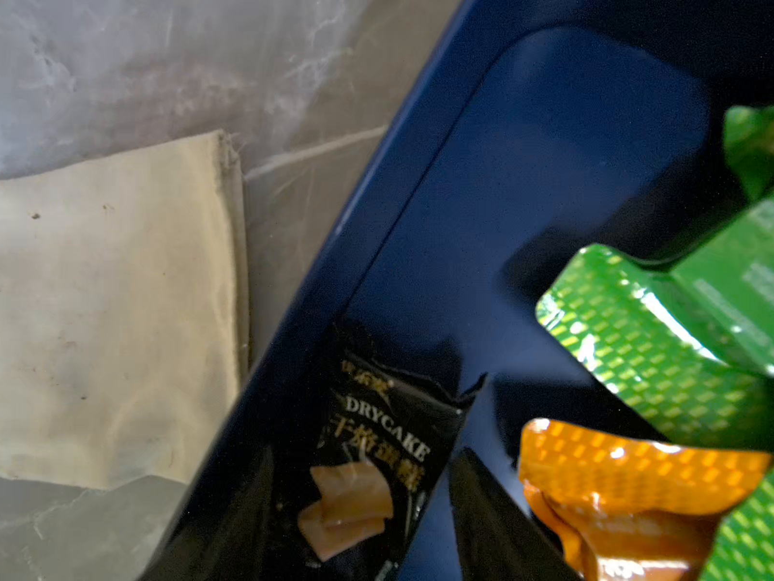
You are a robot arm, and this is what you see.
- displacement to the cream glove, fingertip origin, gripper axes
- left 0.129 metres, then up 0.016 metres, then forward 0.062 metres
